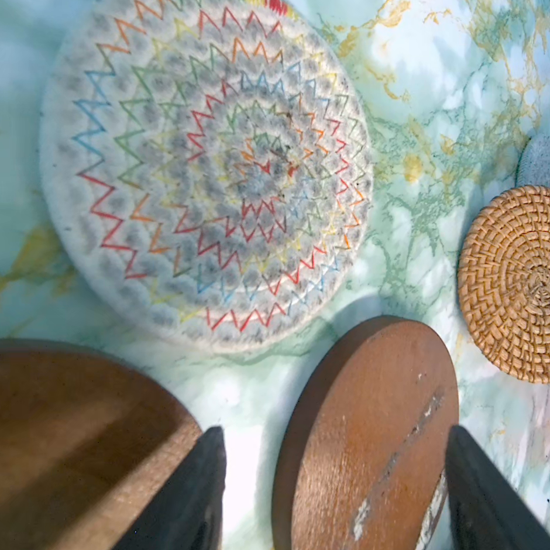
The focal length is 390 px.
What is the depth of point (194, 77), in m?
0.108
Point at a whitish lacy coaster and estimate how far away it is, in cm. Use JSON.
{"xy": [206, 167], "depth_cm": 11.1}
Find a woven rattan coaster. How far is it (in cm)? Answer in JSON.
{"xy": [541, 315], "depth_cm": 23.3}
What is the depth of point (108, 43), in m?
0.094
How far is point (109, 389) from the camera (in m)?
0.089
